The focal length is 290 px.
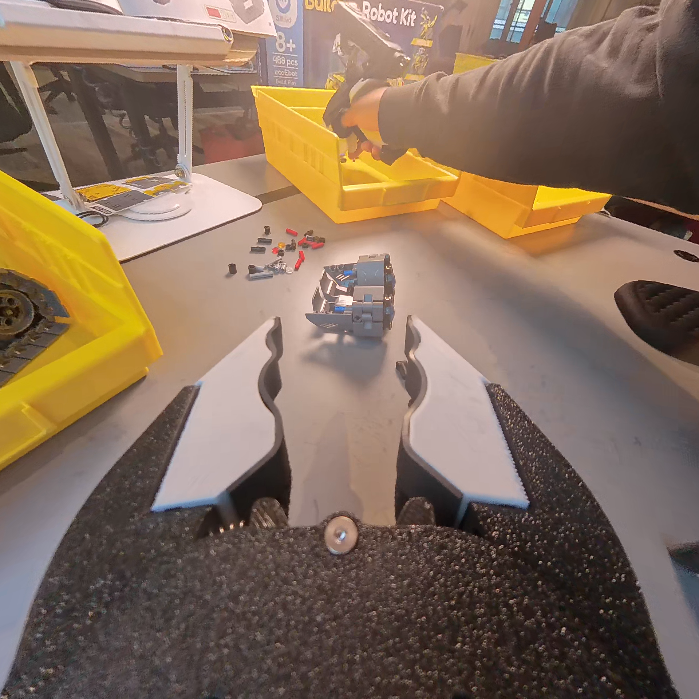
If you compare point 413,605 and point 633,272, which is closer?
point 413,605

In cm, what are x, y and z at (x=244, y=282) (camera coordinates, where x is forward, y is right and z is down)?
(29.5, -10.6, -6.7)

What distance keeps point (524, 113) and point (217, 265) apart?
0.33m

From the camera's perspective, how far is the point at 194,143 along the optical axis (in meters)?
2.08

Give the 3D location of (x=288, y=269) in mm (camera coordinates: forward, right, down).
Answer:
(315, -65, -85)

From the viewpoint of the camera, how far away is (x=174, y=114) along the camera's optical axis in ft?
5.53

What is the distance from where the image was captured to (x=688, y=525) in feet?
0.60

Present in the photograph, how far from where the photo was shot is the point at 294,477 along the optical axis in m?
0.18

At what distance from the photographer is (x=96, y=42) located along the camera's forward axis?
22.4 centimetres

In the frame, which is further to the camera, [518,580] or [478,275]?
[478,275]

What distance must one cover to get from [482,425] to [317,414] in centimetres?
14.2

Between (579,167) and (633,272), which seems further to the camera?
(633,272)

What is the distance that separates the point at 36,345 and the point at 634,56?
18.62 inches

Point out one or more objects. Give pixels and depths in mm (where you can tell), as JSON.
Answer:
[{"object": "grey block assembly", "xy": [353, 299]}, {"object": "divided yellow bin", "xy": [302, 151], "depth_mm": 398}, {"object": "tracked wheel", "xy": [15, 314], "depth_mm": 202}, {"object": "grey table", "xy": [492, 340], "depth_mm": 279}]

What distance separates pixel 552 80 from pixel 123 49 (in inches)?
13.94

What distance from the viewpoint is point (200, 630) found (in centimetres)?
4.2

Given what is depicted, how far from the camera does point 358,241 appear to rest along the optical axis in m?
0.38

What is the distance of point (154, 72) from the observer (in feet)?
3.91
